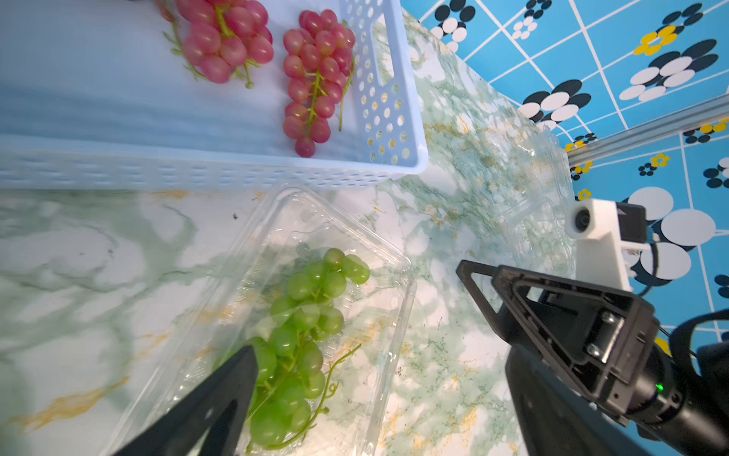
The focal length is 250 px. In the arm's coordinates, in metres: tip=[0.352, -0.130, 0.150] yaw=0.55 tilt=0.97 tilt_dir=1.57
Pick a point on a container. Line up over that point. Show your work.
Container: at (110, 119)
Spot straight below the gripper: (278, 331)
Offset right in the picture ≈ -0.117 m
Offset up in the picture ≈ 0.126 m
Picture right, in the arm's axes = (cos(yaw), sin(yaw)) = (cos(0.55), sin(0.55)) = (0.853, 0.523)
Picture up, in the arm's axes = (-sin(yaw), cos(yaw)) = (-0.523, 0.853)
Move = offset right × picture right + offset up × picture up = -0.117 × (0.853, 0.523) + 0.126 × (-0.523, 0.853) = (-0.166, 0.046) m
Goal = tip + move = (0.352, -0.130) + (-0.166, 0.046) = (0.186, -0.084) m
Length of the move = √((-0.166)² + 0.046²) = 0.172 m
Lined up already (within 0.02 m)? 0.172 ≥ 0.02, so no
